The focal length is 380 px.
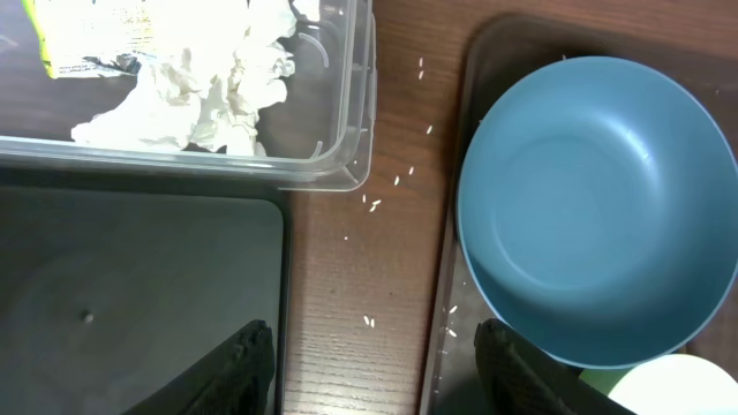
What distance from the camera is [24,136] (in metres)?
0.24

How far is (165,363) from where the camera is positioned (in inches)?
9.72

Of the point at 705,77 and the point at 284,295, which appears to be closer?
the point at 284,295

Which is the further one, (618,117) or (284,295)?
(618,117)

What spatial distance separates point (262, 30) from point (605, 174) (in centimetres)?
26.8

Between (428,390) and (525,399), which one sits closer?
(525,399)

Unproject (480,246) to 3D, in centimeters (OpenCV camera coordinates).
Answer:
(7.7, 2.7, 26.6)

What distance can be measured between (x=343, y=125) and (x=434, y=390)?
0.643ft

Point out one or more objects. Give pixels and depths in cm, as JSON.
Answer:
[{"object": "black tray", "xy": [137, 287], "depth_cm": 24.7}, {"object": "dark-blue dish", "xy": [594, 208], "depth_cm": 28.8}]

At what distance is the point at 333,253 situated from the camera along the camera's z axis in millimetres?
267

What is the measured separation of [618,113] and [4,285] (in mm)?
439

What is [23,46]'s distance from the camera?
0.804ft

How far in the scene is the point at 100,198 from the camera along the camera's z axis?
246 mm

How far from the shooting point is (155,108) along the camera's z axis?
0.591 ft

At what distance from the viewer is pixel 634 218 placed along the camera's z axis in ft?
0.95

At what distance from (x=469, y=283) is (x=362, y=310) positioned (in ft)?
0.27

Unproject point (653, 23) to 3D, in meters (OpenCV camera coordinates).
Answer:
(0.233, -0.153, 0.307)

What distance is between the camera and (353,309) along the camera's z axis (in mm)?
267
